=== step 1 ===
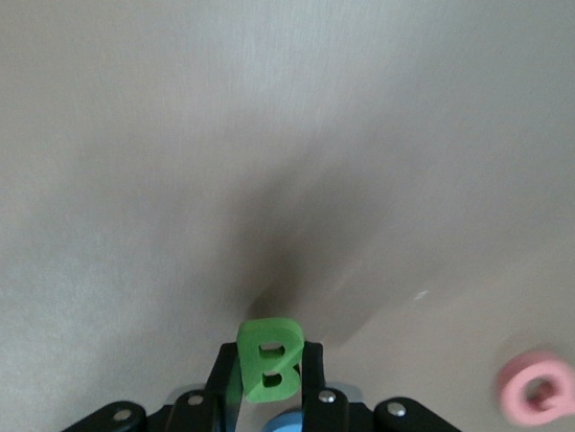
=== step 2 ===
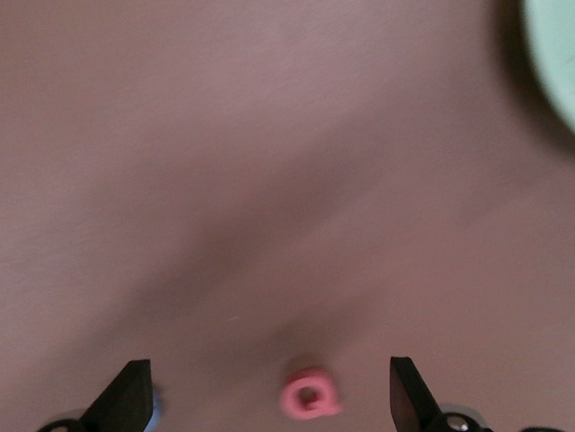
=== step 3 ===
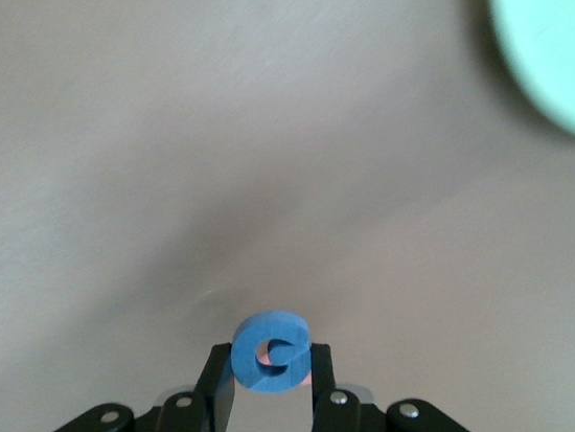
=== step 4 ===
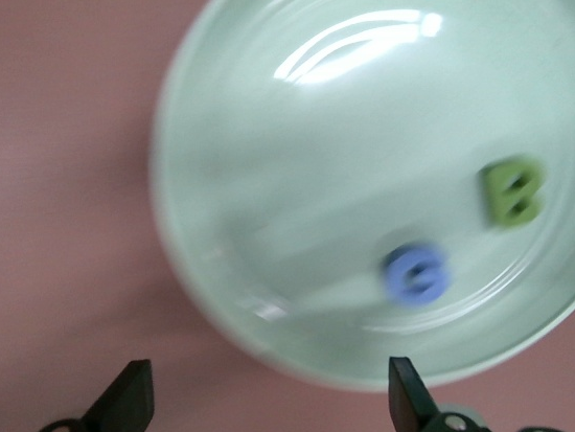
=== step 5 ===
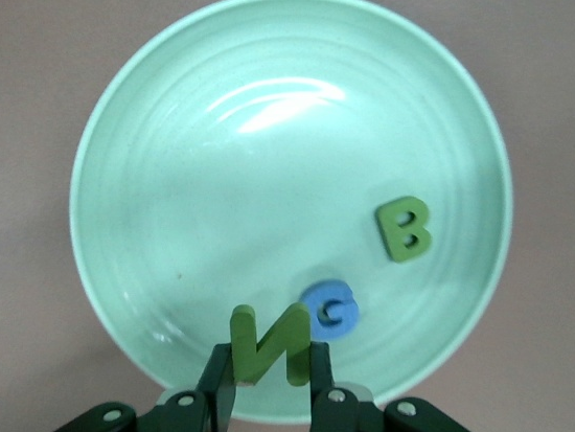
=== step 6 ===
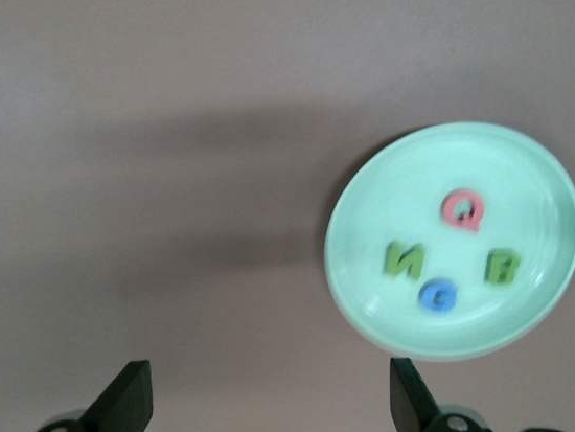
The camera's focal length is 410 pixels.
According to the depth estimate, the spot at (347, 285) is 0.341 metres from the camera.
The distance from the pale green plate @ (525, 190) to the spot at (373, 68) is 0.157 metres.
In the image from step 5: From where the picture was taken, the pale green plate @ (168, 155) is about 0.195 metres away.
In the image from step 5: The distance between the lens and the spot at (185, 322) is 0.209 metres.
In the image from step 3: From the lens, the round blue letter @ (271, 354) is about 0.151 metres away.
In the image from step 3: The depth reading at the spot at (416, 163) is 0.240 metres.
